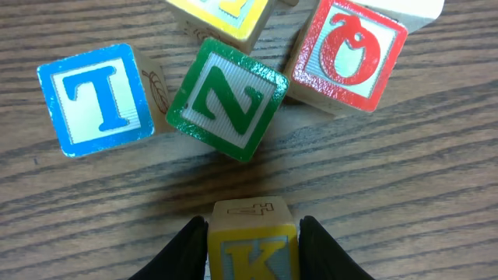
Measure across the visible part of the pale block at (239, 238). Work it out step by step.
True size ≈ 2.9 cm
Opposite edges: (208, 238), (296, 238)
Apparent size = 296 - 208 = 88 px
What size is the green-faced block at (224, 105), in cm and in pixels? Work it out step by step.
True size ≈ 3.0 cm
Opposite edges: (205, 142), (250, 57)
Apparent size = √((250 - 205)² + (142 - 57)²) = 96 px
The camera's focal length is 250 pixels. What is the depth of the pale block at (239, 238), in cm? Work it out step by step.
Depth = focal length × true size / apparent size = 250 × 2.9 / 88 = 8.2 cm
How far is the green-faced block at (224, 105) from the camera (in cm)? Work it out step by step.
Depth = focal length × true size / apparent size = 250 × 3.0 / 96 = 7.8 cm
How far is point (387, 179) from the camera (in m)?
0.113
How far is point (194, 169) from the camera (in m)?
0.111
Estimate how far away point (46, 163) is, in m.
0.109
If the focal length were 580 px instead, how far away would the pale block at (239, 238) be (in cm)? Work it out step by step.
Depth = focal length × true size / apparent size = 580 × 2.9 / 88 = 19.1 cm
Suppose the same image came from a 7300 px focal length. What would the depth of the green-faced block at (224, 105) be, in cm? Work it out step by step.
Depth = focal length × true size / apparent size = 7300 × 3.0 / 96 = 228.1 cm
